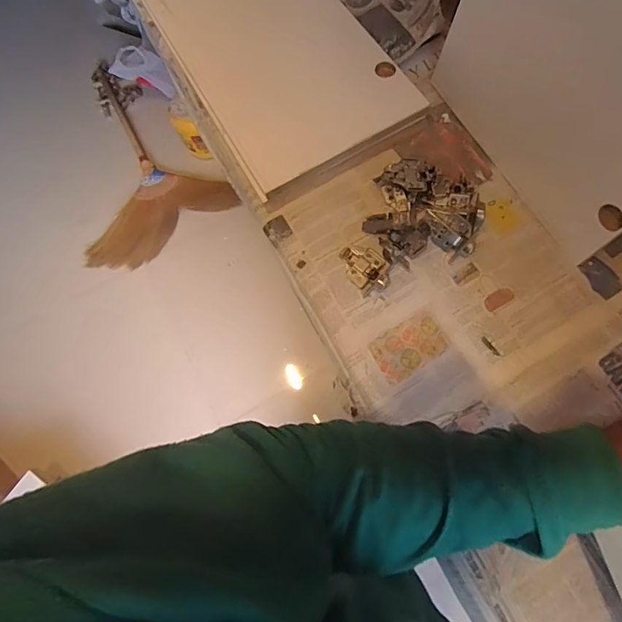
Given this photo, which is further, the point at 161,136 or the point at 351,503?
the point at 161,136

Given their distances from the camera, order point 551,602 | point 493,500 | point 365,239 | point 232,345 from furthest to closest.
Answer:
point 232,345, point 365,239, point 551,602, point 493,500

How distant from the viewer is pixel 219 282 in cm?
165.2

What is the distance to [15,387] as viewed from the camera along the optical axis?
182.1cm

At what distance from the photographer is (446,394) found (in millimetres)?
601

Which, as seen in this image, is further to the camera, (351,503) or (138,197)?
(138,197)

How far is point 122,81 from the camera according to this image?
5.495 feet

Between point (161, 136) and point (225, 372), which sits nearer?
point (161, 136)

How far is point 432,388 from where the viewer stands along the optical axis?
0.61 m

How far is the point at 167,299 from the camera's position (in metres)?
1.68

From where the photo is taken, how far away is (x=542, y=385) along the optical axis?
0.59 m

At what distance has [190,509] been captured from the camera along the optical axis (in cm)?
23.6

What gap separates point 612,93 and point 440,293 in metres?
0.33

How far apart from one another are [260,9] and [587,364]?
783 mm

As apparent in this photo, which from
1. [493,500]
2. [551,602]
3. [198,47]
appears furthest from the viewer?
[198,47]

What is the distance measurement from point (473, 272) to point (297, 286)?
0.832ft

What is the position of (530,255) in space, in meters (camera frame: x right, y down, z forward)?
(0.314, -0.082, 0.628)

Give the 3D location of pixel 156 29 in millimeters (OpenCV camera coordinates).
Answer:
(-281, -515, 795)

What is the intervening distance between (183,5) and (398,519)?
0.87 meters

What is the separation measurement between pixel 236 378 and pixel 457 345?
1390 mm

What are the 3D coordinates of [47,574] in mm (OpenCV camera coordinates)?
(-75, 73, 151)

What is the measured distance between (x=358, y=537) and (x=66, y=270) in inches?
69.09

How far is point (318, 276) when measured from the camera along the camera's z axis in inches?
26.04
